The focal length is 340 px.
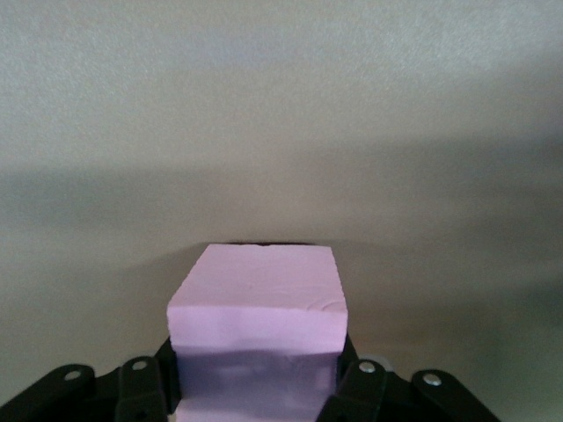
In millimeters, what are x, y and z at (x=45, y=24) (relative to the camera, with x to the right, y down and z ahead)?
(-103, -82, 146)

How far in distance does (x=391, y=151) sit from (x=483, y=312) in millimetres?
110

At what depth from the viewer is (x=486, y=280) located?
188mm

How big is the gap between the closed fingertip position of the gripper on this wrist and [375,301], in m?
0.067

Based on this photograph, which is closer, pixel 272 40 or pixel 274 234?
pixel 272 40

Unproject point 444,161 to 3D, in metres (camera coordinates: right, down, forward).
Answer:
(0.080, -0.027, 0.169)

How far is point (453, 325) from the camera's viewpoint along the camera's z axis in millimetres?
195

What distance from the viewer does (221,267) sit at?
14.4 centimetres

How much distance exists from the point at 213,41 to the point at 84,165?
0.085m

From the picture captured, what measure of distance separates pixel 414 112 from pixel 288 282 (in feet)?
0.331

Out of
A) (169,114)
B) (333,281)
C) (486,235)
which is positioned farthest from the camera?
(486,235)

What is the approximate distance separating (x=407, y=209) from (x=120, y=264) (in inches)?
6.01

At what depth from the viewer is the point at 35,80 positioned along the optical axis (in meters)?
0.152

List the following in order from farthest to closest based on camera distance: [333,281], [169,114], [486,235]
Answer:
[486,235] → [169,114] → [333,281]

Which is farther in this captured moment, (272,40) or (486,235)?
(486,235)

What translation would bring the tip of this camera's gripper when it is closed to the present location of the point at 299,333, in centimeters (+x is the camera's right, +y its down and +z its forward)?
(1.6, -2.1, -4.8)

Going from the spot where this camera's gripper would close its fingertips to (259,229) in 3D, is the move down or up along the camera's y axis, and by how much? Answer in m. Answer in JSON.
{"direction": "up", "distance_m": 0.055}

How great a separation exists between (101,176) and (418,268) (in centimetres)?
17.0

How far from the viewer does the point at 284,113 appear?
0.524 ft

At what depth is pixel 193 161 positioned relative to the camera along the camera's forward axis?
16.6 centimetres

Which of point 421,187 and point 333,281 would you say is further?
point 421,187

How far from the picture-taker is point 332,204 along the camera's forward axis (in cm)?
17.3

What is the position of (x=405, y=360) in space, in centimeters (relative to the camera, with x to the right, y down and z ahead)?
(7.2, 8.7, 20.1)

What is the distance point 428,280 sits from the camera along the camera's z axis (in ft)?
0.612

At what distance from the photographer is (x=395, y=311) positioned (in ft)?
0.627

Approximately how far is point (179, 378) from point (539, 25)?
0.214 metres

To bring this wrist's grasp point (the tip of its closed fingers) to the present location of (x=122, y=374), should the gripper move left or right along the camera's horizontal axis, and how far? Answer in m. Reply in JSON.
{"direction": "left", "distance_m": 0.041}
